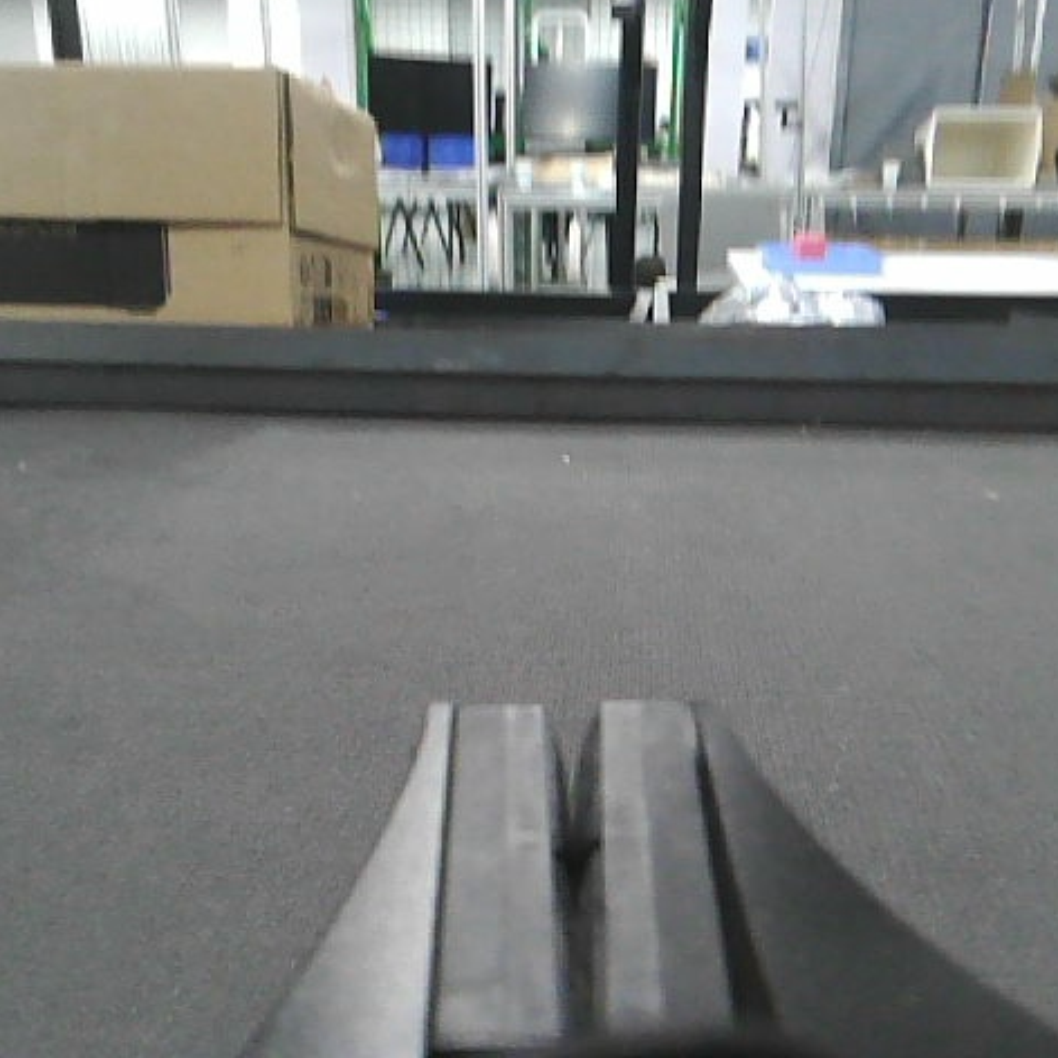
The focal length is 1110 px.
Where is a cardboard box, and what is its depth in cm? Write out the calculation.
Position in the image: (79, 193)
Edges: (111, 318), (117, 67)
Apparent size = √((117 - 111)² + (318 - 67)²) = 251 px
Actual size ≈ 20.6 cm
Distance = focal length · actual size / apparent size = 1110 · 20.6 / 251 = 91.1 cm
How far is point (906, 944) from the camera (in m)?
0.08
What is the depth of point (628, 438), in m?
0.88
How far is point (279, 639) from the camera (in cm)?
54.7
